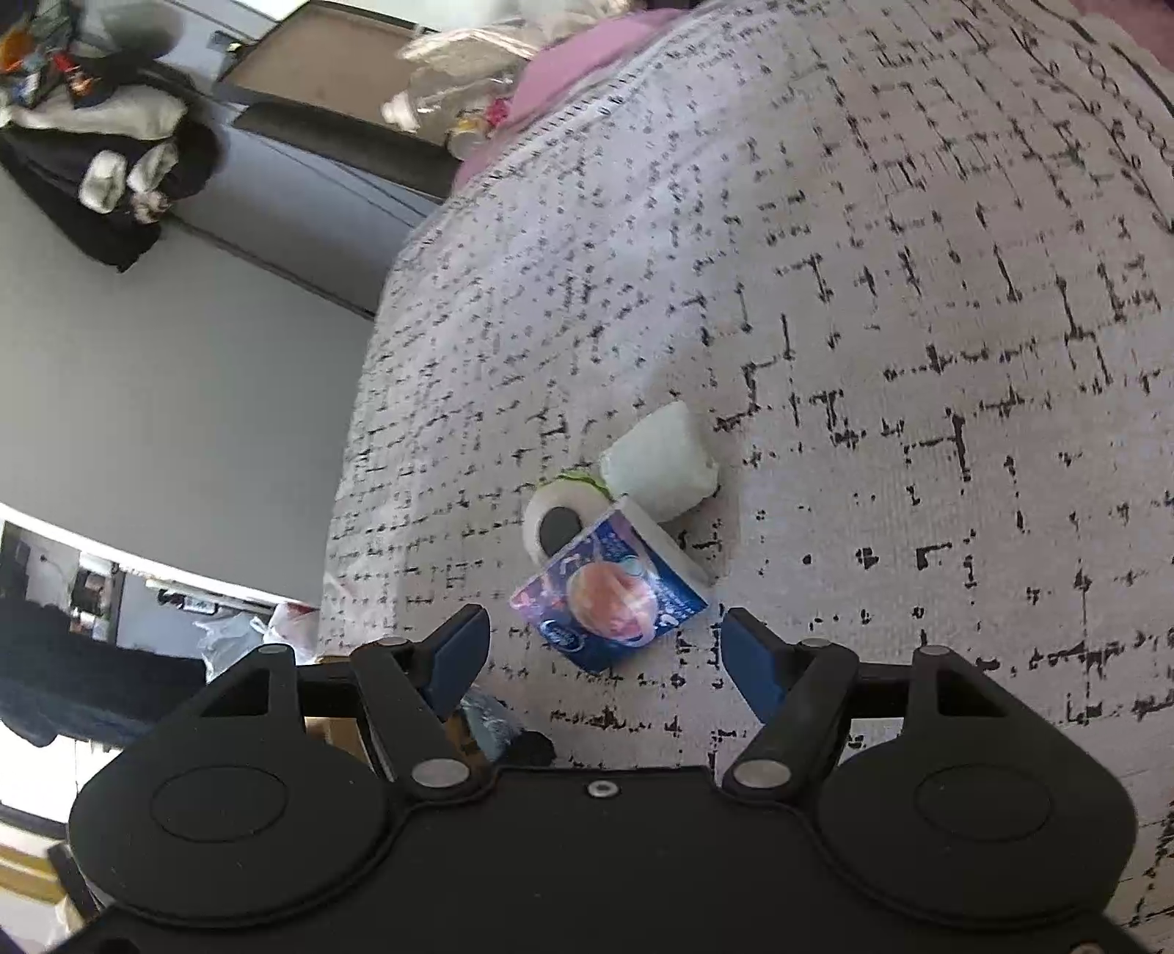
How wide does the hand have to open to take the white tissue seen at (662, 465) in mm?
Answer: 41
Depth of the bedspread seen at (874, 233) from the viewer in mm?
Answer: 195
